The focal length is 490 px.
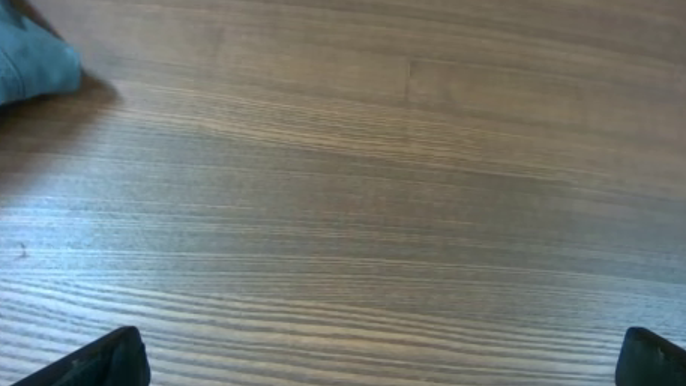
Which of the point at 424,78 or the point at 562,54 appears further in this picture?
the point at 562,54

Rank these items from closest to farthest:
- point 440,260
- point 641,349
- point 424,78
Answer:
1. point 641,349
2. point 440,260
3. point 424,78

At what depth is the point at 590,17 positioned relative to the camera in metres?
0.47

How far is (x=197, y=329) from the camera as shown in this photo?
1.102 feet

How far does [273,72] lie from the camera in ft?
1.34

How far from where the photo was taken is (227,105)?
1.291 feet

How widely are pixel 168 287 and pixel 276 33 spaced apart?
0.736ft

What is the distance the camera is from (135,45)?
15.83 inches

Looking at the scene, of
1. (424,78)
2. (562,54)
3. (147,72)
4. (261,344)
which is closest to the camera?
(261,344)

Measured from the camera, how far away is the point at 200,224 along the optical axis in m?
0.36

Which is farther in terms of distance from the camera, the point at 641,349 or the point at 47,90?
the point at 47,90

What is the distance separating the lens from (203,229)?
35.9 cm

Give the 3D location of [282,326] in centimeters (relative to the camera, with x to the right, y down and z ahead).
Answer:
(-4.0, 9.1, 34.2)

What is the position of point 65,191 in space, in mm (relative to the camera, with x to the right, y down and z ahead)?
(-193, -1, 357)

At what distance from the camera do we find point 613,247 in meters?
0.39

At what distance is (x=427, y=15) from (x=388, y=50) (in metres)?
0.06

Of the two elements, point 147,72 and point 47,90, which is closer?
point 47,90

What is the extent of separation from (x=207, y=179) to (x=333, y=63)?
0.14 metres

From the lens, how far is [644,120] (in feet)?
1.44

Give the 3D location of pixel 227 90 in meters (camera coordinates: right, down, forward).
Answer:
(-0.092, -0.082, 0.398)

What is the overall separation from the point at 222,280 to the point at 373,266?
4.19 inches

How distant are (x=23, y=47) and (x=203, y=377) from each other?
241 mm

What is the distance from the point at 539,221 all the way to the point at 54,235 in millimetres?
359
